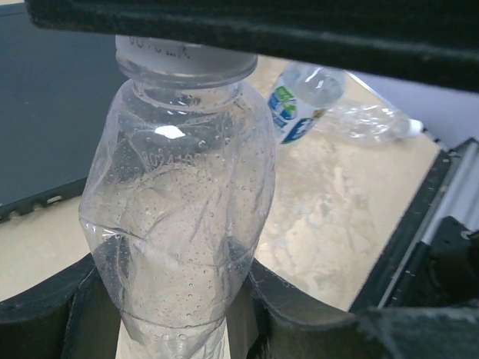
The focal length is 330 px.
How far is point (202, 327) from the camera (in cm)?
9.7
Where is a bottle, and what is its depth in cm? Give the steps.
Location: (368, 124)
Endpoints: (366, 144), (372, 103)
Size in pixels = sqrt((372 - 366)^2 + (144 - 103)^2) = 41 px
True size: about 6.5 cm
Depth = focal length * true size / size in pixels = 330 * 6.5 / 41 = 52.3 cm
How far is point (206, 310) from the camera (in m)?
0.09
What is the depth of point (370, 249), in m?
0.46
